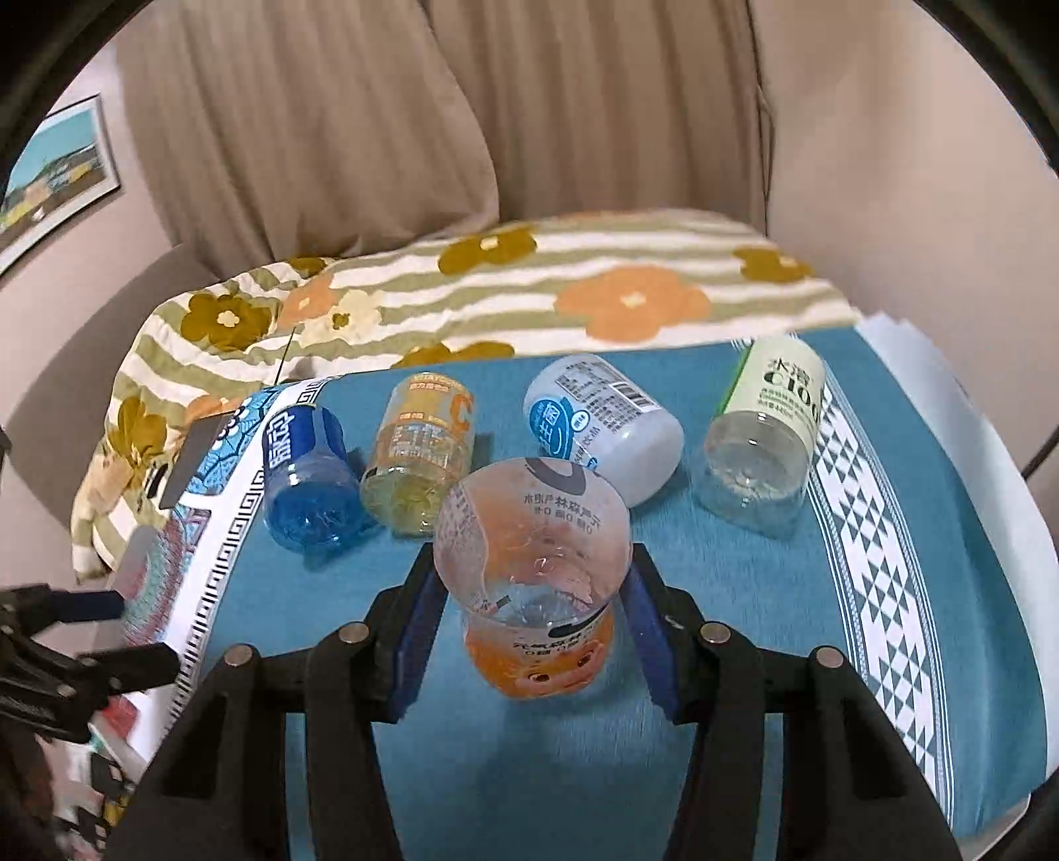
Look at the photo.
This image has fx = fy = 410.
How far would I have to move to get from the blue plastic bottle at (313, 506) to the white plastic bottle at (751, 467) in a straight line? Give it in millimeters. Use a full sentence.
The distance separating the blue plastic bottle at (313, 506) and the white plastic bottle at (751, 467) is roughly 239 millimetres.

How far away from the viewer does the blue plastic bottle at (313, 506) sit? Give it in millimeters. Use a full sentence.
The picture puts the blue plastic bottle at (313, 506) at a depth of 208 millimetres.

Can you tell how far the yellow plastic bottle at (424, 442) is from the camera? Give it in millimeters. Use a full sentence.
The yellow plastic bottle at (424, 442) lies at roughly 208 millimetres from the camera.

